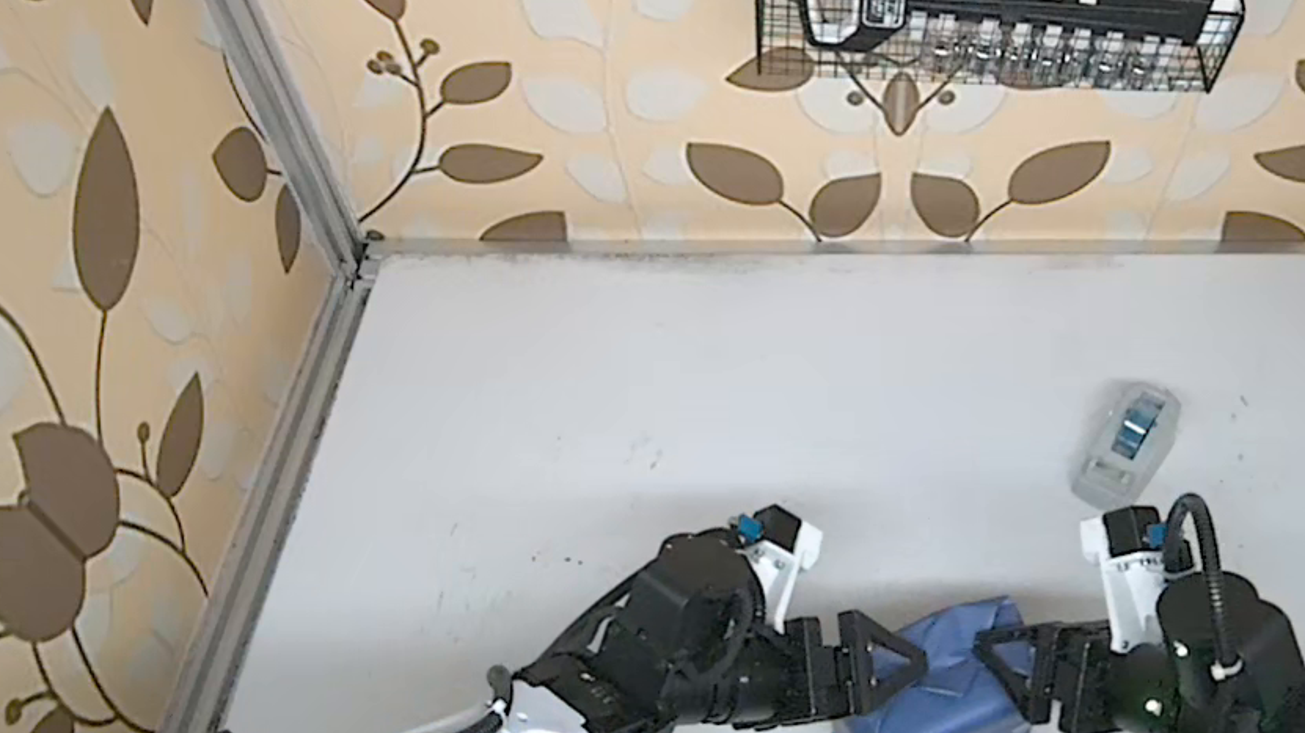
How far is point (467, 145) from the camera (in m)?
1.16
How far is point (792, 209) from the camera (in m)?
1.24
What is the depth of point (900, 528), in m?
1.03
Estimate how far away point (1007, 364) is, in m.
1.12
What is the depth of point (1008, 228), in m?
1.24
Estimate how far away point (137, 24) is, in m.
0.92
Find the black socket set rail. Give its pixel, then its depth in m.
(1005, 0), 0.855 m
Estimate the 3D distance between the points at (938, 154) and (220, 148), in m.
0.67
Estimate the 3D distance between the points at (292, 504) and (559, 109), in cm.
44.7
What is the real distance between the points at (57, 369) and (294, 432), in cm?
33.8
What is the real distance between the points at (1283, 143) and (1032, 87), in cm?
26.0
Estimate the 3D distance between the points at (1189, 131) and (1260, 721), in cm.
68.4
